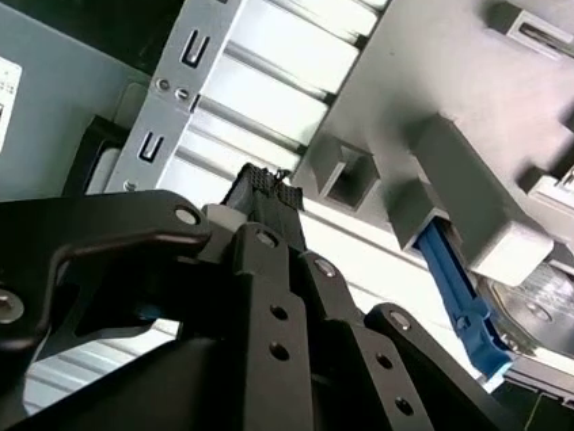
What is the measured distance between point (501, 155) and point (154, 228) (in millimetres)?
322

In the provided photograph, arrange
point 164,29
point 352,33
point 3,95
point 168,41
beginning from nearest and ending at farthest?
point 168,41 → point 3,95 → point 164,29 → point 352,33

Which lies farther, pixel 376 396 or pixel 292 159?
pixel 292 159

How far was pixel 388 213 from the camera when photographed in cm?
39.6

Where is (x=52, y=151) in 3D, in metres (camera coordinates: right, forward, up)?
(-0.090, 0.199, 0.025)

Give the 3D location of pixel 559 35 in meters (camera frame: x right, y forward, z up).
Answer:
(0.149, 0.315, 0.099)

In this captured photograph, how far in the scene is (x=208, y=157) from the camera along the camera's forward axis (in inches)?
14.71

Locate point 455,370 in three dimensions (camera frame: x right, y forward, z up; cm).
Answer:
(3.4, 11.1, -3.1)

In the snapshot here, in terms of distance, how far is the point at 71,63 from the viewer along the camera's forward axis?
0.18 m

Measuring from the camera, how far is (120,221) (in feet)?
0.32

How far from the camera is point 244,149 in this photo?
372 mm

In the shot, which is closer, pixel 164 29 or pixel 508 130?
pixel 164 29

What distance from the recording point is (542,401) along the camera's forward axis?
1680 mm

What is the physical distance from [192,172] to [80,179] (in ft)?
0.61

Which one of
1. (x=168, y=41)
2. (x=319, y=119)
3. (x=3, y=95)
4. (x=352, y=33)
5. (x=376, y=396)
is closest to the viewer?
(x=376, y=396)

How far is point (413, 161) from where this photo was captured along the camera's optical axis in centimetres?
37.6

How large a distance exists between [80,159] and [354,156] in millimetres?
211

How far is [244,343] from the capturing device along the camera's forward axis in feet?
0.27

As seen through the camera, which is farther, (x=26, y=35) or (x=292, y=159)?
(x=292, y=159)

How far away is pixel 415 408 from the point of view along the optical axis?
0.09m

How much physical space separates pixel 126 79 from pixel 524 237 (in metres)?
0.18

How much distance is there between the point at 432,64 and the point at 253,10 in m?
0.11

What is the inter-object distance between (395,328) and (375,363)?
0.081 ft
